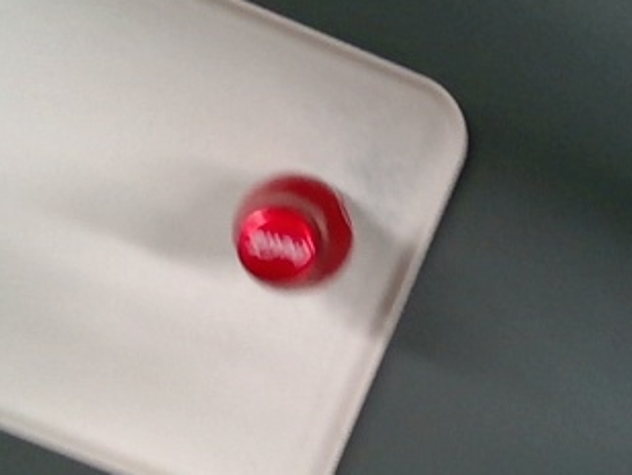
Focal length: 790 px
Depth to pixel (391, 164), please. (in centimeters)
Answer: Pixel (391, 164) sits about 44.1 centimeters away.
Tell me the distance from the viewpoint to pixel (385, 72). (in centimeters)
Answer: Looks like 43.8 centimeters.
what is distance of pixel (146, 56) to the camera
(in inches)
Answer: Somewhere near 17.4 inches.
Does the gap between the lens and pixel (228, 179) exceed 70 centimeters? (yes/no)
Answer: No.
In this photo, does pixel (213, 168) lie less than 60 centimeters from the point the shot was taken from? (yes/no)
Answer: Yes.
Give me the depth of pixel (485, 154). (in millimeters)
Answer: Its depth is about 441 millimeters.
